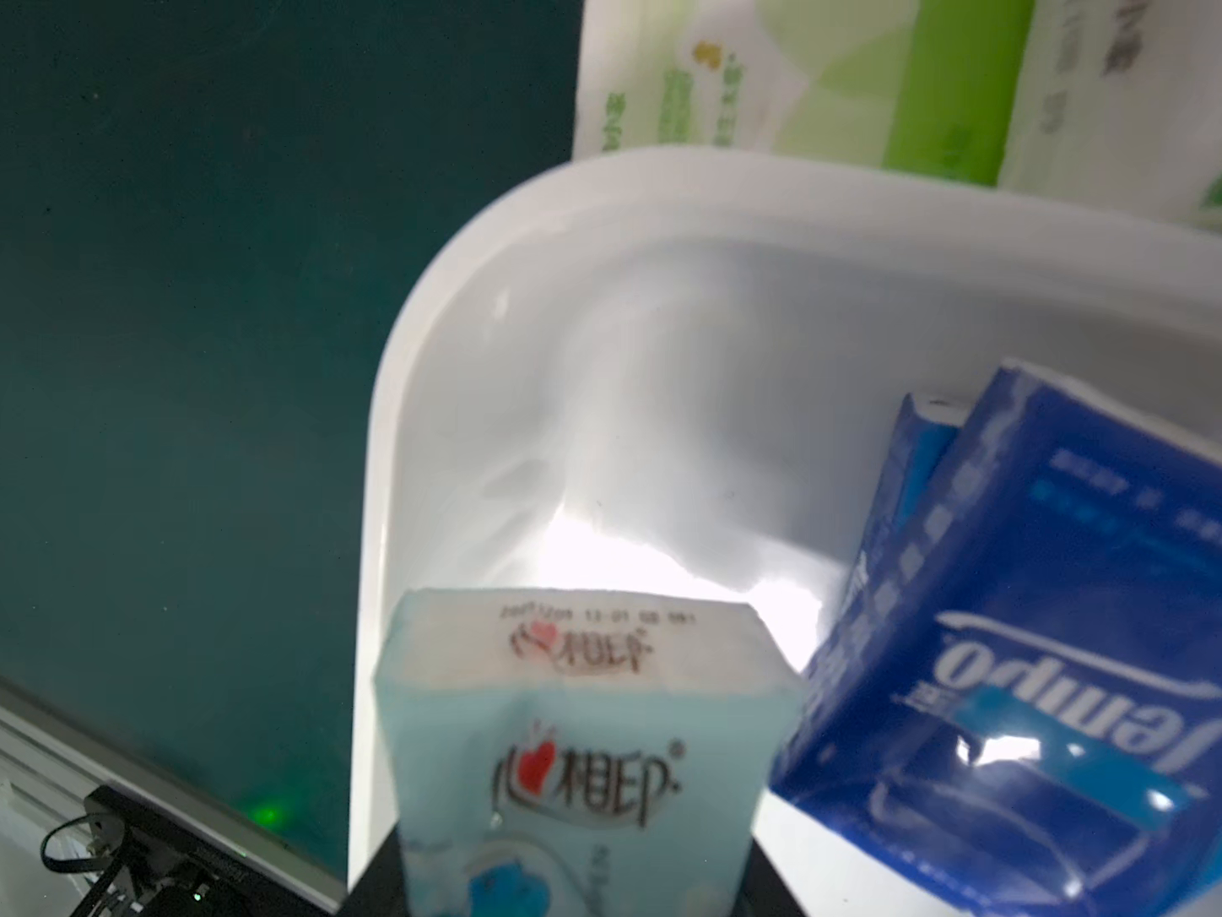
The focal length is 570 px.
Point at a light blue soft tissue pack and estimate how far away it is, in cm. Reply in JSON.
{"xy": [586, 719], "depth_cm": 5.5}
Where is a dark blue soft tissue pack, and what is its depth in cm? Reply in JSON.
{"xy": [1075, 719], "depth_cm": 8.0}
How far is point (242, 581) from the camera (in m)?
0.23
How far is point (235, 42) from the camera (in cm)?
15.7
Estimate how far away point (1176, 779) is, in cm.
7.7
